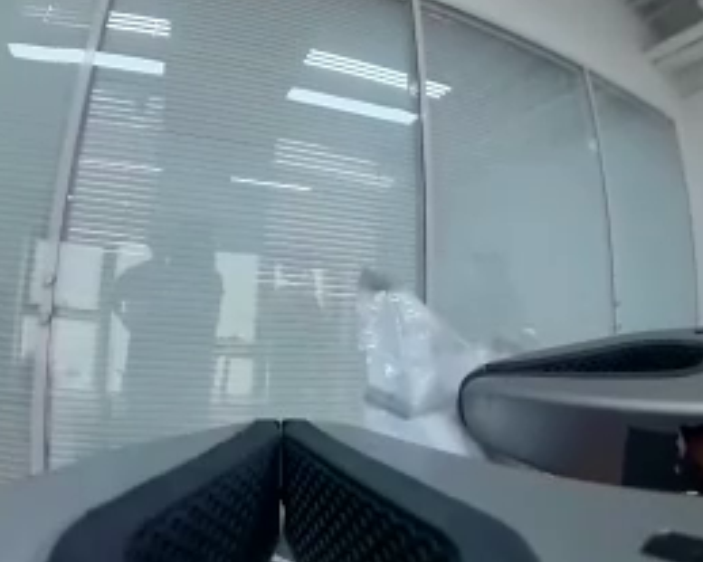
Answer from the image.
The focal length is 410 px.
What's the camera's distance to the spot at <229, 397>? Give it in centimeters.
Maybe 103.2 centimeters.
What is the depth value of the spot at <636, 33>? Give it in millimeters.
The camera is 2243 millimeters from the spot at <636, 33>.
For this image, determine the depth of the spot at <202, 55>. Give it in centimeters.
It's roughly 101.4 centimeters from the lens.
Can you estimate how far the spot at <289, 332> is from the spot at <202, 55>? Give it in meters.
Just about 0.841 meters.
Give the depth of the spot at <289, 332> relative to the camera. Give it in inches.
It's roughly 43.7 inches from the lens.
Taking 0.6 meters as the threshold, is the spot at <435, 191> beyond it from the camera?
yes
